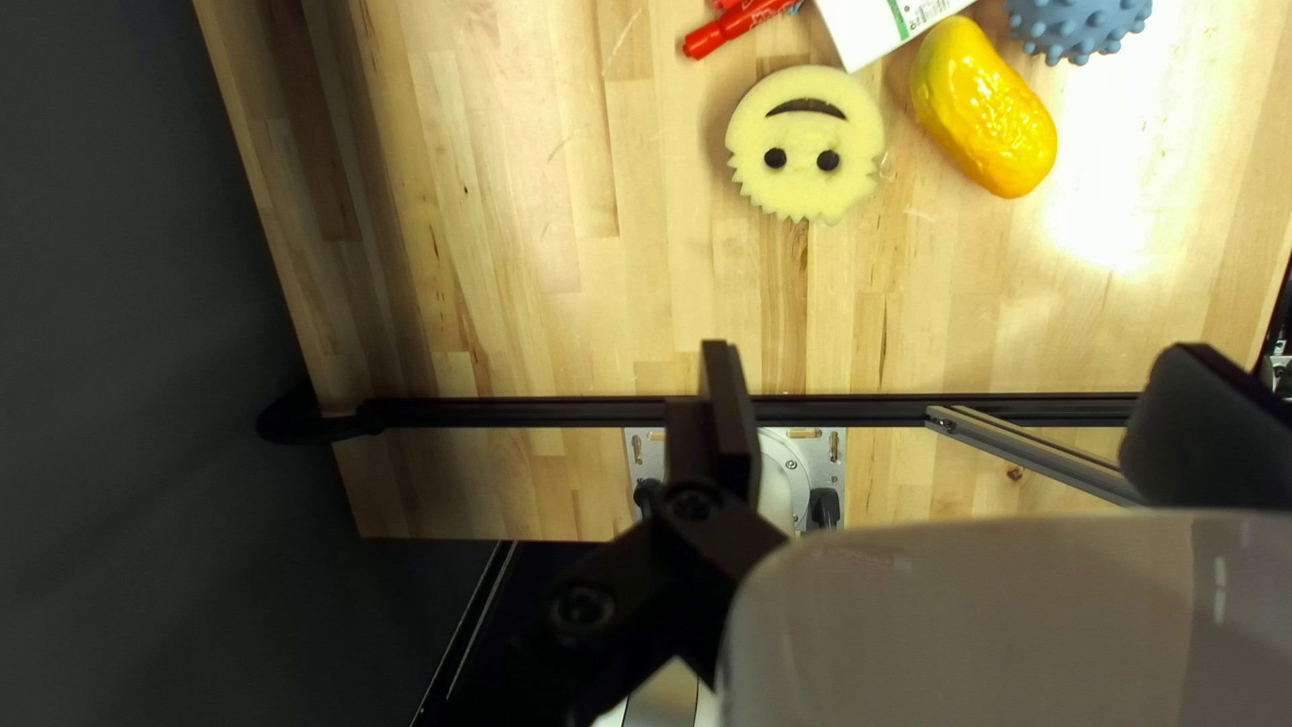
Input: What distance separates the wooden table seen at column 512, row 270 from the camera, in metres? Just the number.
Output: 0.575
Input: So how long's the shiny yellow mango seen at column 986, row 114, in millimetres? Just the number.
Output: 114
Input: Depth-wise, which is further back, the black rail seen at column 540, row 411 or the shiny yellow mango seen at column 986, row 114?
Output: black rail
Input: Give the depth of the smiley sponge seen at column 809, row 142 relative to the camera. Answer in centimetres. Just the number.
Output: 47.0
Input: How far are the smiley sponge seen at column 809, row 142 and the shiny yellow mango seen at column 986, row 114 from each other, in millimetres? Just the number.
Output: 106
